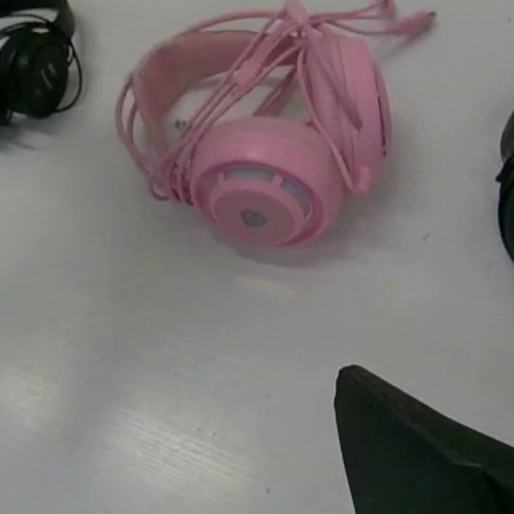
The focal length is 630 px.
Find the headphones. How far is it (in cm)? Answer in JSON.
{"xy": [267, 177], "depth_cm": 39.4}
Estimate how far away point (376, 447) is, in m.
0.118
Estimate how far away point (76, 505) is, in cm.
42.4
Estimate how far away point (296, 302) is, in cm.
45.1
